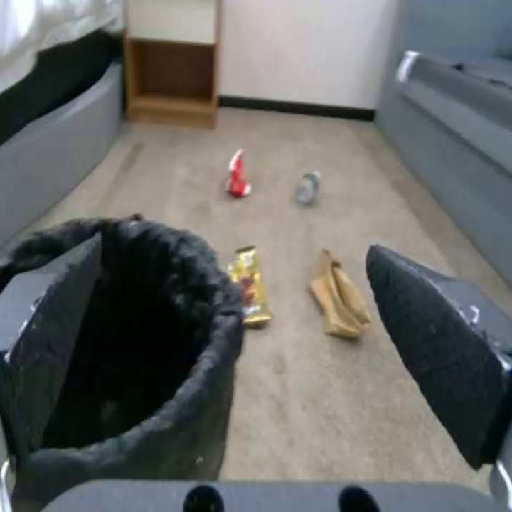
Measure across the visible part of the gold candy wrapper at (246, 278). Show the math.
Physical size ≈ 19.3 cm
Opposite edges: (240, 249), (257, 326)
Size in pixels = √((257 − 240)² + (326 − 249)²) = 79 px
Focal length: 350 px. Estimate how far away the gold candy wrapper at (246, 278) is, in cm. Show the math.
Distance = focal length × physical size ÷ size in pixels = 350 × 19.3 ÷ 79 = 85.5 cm
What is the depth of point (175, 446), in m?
0.248
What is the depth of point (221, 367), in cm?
28.2
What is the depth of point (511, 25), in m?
1.421
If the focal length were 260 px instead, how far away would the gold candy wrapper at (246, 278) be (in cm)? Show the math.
Distance = focal length × physical size ÷ size in pixels = 260 × 19.3 ÷ 79 = 63.5 cm
